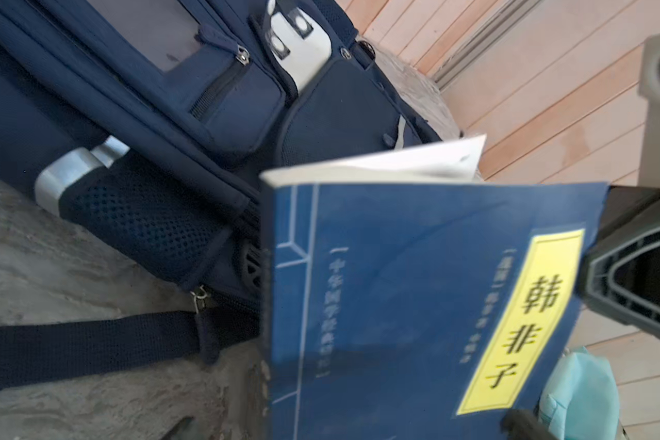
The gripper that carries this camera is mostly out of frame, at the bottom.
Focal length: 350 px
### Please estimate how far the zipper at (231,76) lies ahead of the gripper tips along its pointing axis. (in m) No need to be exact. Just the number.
0.20

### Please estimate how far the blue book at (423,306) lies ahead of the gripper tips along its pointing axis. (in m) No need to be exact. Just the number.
0.03

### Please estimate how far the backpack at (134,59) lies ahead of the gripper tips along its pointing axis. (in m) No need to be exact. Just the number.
0.15

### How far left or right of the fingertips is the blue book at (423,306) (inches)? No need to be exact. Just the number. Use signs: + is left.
-1

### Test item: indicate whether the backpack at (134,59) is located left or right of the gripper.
left

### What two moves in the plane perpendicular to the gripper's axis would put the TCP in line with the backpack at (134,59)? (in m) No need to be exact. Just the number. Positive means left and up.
(0.12, 0.08)

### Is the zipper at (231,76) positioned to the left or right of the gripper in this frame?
left

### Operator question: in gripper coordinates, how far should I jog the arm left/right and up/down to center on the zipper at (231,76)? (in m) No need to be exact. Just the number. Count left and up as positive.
(0.08, 0.07)

